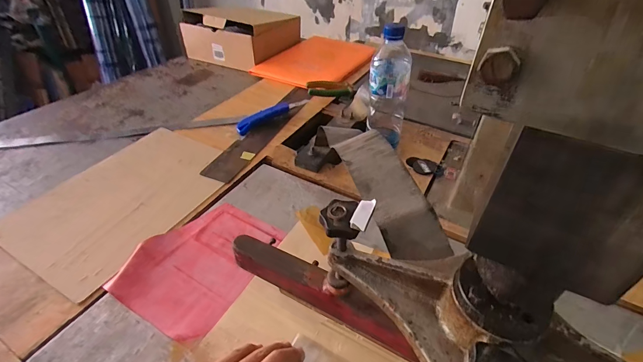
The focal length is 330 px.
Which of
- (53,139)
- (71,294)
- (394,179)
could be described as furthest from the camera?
(53,139)

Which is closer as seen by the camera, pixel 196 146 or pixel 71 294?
pixel 71 294

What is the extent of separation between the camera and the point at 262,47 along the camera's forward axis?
3.089ft

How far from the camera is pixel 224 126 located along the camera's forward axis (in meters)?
0.73

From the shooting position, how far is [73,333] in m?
0.37

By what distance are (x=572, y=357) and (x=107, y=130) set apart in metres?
0.84

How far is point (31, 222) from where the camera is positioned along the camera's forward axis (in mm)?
486

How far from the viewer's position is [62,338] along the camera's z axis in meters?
0.37

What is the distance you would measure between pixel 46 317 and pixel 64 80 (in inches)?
96.63

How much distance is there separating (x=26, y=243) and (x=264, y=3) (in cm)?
181.5

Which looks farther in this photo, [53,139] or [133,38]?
[133,38]

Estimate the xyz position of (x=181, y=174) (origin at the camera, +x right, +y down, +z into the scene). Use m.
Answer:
(-0.248, -0.011, 0.589)

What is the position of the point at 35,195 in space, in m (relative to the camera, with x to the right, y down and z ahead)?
(-0.497, 0.026, 0.576)

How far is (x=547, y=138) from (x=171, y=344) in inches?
15.59

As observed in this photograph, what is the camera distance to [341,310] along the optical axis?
326 mm

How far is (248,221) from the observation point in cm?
50.3

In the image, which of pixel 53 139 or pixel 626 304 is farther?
pixel 53 139

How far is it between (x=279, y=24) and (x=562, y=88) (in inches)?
38.14

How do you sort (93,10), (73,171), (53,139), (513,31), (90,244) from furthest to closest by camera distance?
(93,10)
(53,139)
(73,171)
(90,244)
(513,31)

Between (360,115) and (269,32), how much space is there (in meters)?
0.43

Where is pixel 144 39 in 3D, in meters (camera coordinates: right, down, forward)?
(-1.037, -0.828, 1.947)

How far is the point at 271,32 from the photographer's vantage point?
3.099 ft

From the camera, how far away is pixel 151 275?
1.413 feet
